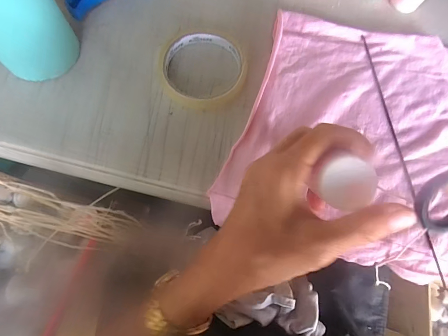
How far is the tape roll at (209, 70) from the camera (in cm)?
29.2
